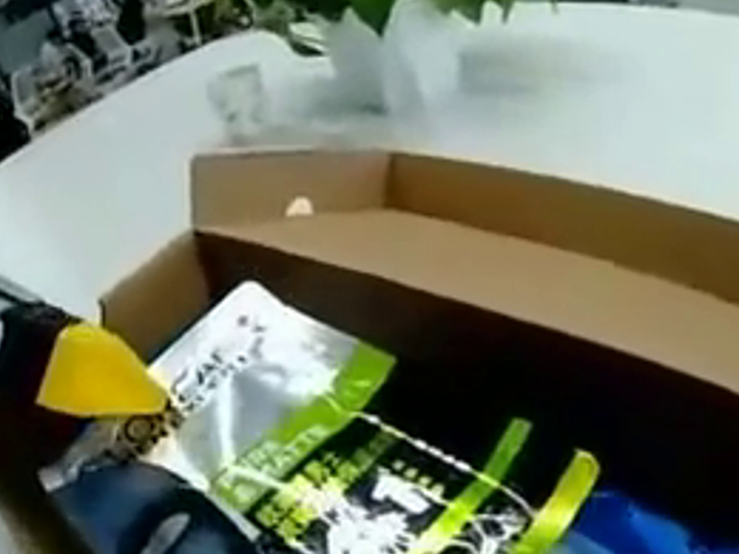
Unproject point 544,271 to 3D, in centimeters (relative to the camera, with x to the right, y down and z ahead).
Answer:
(8.2, -0.4, 27.4)

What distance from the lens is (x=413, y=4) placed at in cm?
57.0

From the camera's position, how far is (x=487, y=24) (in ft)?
3.133

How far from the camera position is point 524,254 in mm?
301

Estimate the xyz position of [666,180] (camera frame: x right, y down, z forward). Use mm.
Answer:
(216, -77, 400)

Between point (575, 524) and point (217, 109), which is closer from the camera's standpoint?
point (575, 524)

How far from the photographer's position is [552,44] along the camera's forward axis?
2.511 feet

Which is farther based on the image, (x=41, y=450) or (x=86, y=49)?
(x=86, y=49)

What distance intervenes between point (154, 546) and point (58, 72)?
569.6cm

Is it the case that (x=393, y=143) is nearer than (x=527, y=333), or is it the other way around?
(x=527, y=333)

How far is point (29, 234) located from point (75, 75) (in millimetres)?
4931

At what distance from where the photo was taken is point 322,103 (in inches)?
29.43

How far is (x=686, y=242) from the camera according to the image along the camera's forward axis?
10.73 inches

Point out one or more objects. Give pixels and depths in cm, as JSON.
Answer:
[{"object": "silver-and-green soft pouch", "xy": [359, 487], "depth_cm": 16.4}]

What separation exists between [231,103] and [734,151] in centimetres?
52.8

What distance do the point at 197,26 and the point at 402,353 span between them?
5357mm

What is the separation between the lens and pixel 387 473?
0.547 feet

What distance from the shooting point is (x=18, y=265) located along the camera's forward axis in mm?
616
